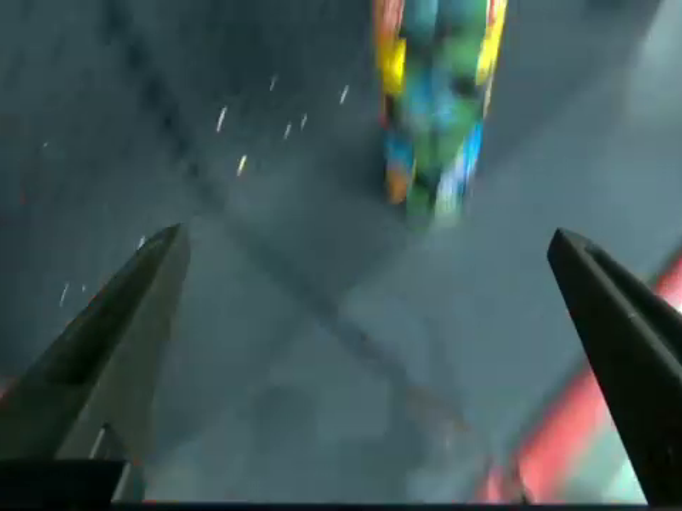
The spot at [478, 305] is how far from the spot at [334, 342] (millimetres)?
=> 100 millimetres
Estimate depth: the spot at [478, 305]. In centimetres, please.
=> 31.7 centimetres
